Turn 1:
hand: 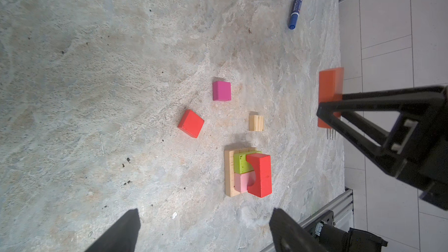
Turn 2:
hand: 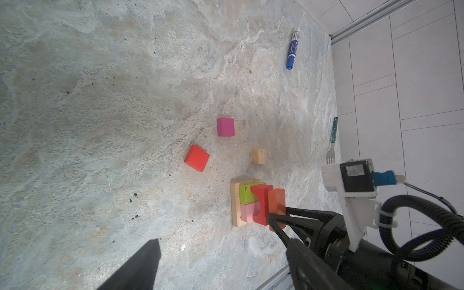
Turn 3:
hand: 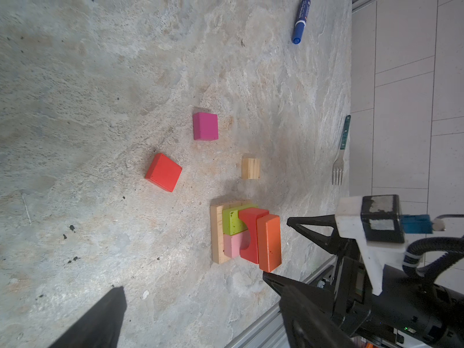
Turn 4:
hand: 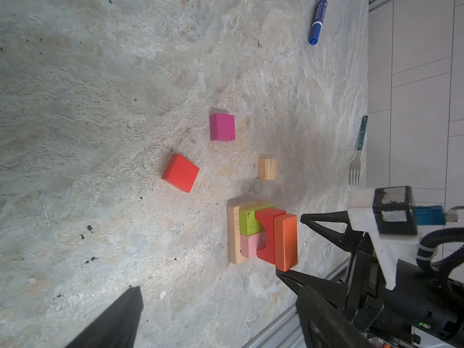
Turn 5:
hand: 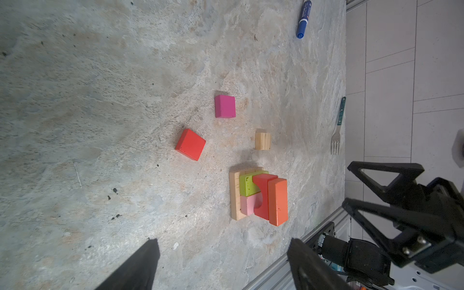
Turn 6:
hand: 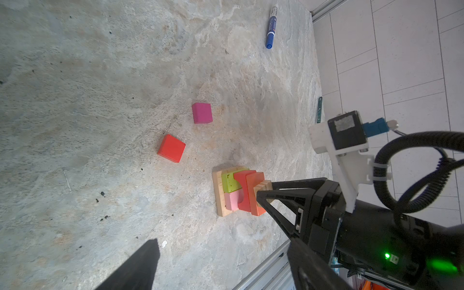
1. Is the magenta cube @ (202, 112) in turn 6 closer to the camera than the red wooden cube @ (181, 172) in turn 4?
no
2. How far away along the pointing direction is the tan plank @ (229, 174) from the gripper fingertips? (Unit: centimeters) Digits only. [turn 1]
16.0
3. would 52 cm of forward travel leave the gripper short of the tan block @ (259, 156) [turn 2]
no
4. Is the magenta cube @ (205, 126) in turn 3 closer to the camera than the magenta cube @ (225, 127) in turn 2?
yes
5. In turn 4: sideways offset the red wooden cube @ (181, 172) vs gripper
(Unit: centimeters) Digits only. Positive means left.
+3.9
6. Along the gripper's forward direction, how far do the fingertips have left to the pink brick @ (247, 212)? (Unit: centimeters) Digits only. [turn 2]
15.5
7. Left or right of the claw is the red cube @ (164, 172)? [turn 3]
left
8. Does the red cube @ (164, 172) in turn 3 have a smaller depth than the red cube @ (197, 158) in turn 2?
yes
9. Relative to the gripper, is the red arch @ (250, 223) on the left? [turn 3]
no
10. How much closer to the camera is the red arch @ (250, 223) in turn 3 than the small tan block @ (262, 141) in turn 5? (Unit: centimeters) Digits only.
5.5
